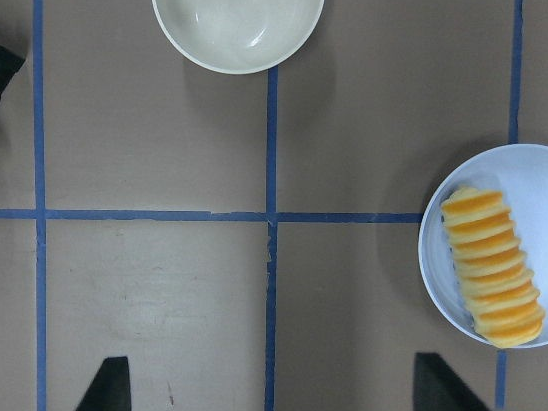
tool tip to the bread @ <492, 279> along axis: 27.0 cm
lateral move to align with the bread @ <492, 279>: 22.8 cm right
